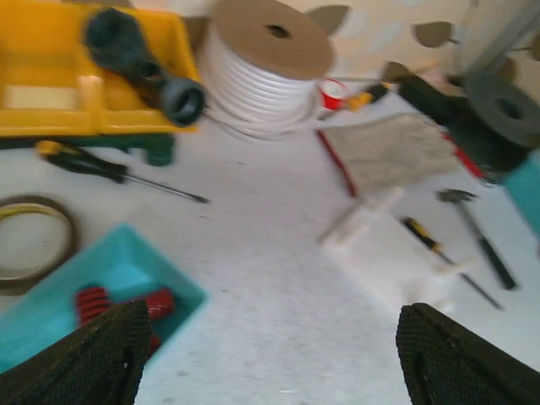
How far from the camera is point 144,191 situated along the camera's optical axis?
39.6 centimetres

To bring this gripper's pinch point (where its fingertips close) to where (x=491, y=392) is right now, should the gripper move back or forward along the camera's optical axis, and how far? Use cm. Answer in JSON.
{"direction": "back", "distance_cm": 3.9}

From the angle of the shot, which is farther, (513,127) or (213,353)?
(513,127)

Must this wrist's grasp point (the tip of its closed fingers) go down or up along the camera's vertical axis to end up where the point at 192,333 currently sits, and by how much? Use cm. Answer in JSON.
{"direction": "down", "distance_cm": 9.5}

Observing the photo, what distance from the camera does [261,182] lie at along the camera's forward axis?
0.452 meters

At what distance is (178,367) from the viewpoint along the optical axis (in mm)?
312

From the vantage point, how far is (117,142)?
1.320 feet

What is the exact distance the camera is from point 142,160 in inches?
16.37

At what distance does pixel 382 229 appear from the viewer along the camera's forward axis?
45.3cm

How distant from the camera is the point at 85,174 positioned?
0.385 m

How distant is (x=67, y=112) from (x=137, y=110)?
0.246 ft

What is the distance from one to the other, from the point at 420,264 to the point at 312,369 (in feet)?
0.707

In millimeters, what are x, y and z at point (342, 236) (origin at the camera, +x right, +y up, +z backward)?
(86, -39, -426)

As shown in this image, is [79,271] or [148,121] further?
[148,121]

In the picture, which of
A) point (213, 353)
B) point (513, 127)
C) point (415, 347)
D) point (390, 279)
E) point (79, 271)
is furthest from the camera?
point (513, 127)

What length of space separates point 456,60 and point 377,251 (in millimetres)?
548

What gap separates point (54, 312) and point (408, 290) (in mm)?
393

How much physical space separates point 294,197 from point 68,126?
28.7 cm

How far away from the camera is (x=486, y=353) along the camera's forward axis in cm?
6.2

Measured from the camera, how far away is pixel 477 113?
582 mm

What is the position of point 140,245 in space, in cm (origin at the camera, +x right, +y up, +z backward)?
(-12.4, -3.6, -30.1)

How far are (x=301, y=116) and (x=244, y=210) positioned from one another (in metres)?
0.176

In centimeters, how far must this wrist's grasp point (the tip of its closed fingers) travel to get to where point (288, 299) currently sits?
29.2

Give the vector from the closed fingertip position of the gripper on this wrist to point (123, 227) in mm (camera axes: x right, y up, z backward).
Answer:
(-137, 15, -200)

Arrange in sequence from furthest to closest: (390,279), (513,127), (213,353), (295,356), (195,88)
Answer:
(513,127)
(390,279)
(195,88)
(295,356)
(213,353)

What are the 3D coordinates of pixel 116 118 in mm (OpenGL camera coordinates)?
(-189, 105, -388)

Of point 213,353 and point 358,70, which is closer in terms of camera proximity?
point 213,353
